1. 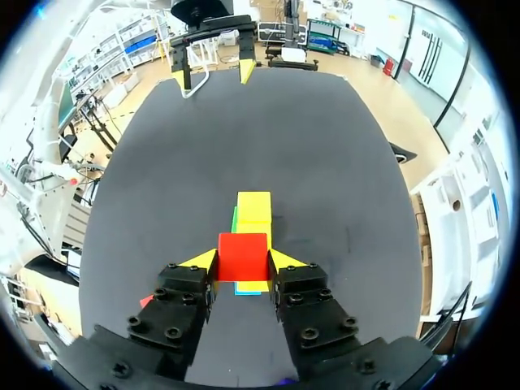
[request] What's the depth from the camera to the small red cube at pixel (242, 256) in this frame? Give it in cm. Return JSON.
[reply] {"value_cm": 10.2}
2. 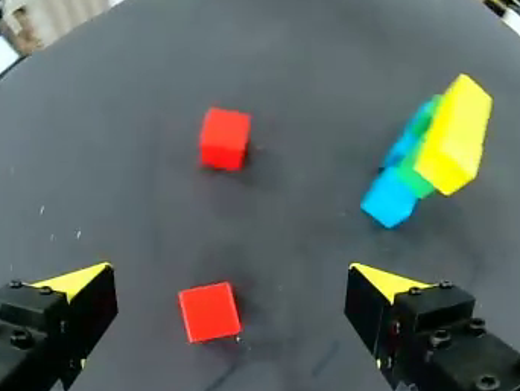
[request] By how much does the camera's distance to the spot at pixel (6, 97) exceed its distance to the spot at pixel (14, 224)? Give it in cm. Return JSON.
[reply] {"value_cm": 3.9}
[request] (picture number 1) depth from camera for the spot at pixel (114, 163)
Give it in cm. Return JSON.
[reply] {"value_cm": 31.3}
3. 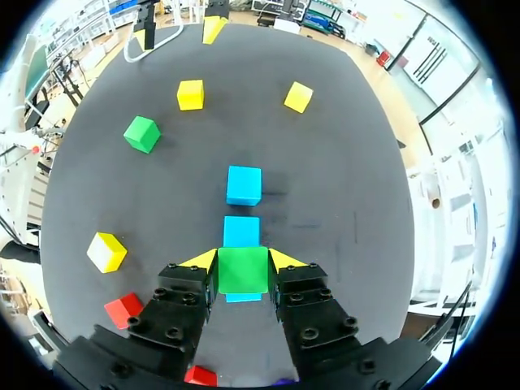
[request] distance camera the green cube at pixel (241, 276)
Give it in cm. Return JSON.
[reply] {"value_cm": 9.2}
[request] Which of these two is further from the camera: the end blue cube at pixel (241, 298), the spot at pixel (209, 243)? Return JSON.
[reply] {"value": "spot at pixel (209, 243)"}
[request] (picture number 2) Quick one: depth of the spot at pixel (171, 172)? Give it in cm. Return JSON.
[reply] {"value_cm": 22.9}
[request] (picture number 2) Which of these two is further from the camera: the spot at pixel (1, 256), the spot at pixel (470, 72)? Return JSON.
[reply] {"value": "spot at pixel (470, 72)"}
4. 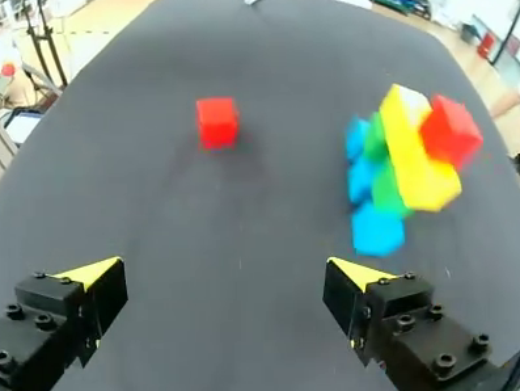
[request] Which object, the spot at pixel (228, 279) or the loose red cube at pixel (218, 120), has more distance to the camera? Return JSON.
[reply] {"value": "loose red cube at pixel (218, 120)"}
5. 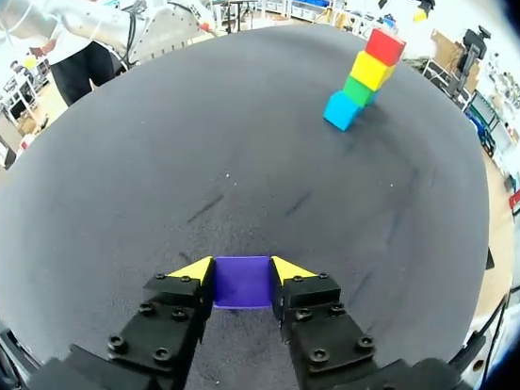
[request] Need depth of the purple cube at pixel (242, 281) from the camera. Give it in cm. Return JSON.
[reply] {"value_cm": 10.1}
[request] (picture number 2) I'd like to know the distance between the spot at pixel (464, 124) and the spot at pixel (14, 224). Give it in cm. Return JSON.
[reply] {"value_cm": 32.6}
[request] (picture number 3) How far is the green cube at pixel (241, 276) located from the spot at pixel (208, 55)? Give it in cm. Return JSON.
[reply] {"value_cm": 35.0}
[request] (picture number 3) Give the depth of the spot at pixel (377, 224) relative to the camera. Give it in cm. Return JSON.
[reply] {"value_cm": 19.3}
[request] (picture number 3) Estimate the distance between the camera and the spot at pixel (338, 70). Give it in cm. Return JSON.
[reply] {"value_cm": 29.6}
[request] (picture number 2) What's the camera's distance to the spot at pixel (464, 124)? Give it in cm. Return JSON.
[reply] {"value_cm": 17.3}
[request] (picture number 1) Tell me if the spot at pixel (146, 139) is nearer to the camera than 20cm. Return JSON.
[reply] {"value": false}
